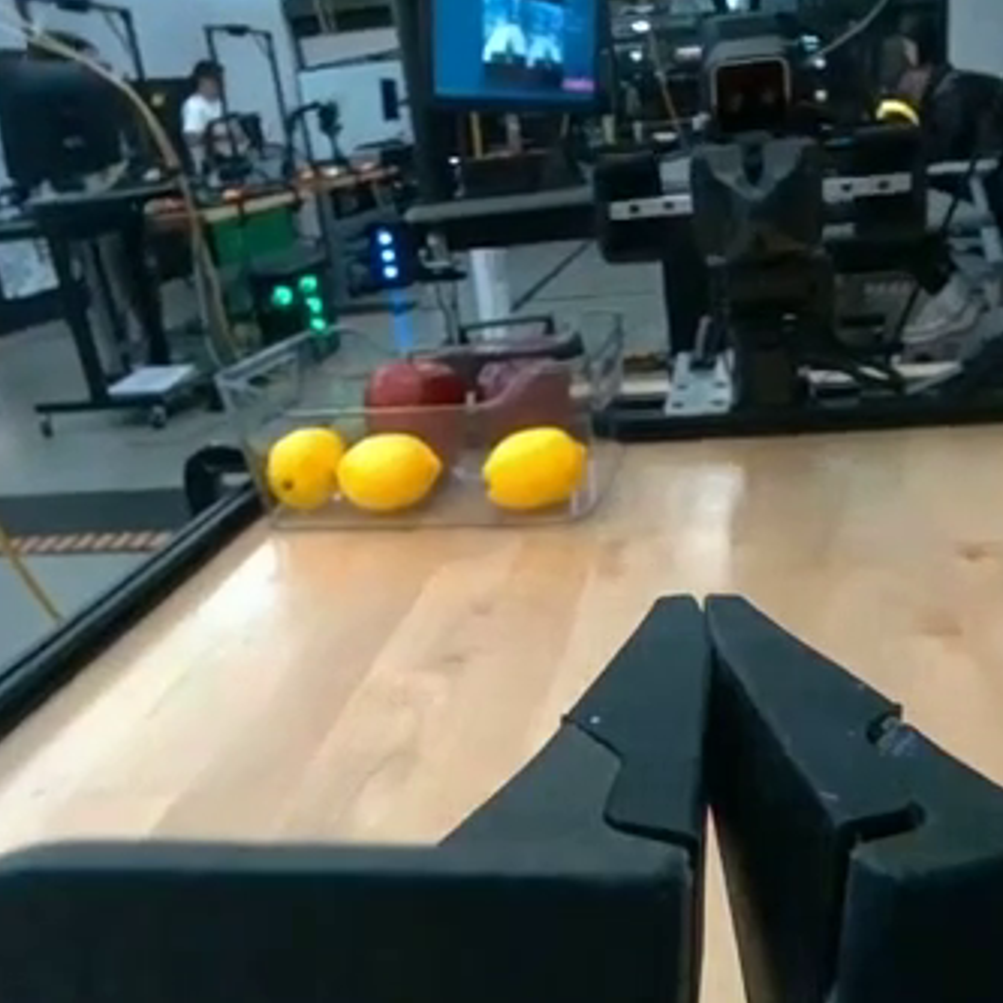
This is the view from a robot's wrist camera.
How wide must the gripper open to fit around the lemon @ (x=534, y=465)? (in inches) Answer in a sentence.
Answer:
A grasp on the lemon @ (x=534, y=465) requires a jaw opening of about 2.5 in.
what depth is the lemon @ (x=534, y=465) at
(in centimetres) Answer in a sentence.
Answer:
The lemon @ (x=534, y=465) is at a depth of 62.1 cm.
